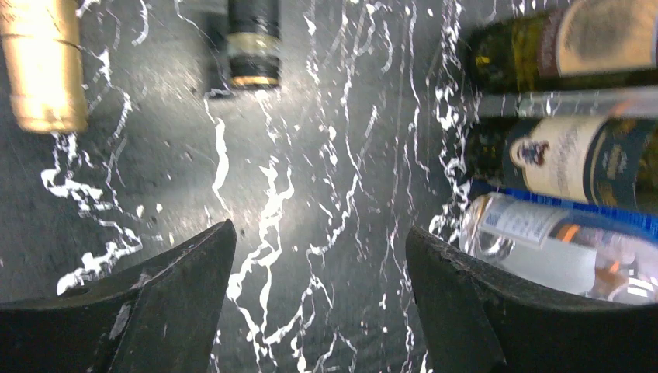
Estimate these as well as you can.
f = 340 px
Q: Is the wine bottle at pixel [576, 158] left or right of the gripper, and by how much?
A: 20.1 cm right
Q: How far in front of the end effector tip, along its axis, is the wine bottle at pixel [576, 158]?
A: 10.3 cm
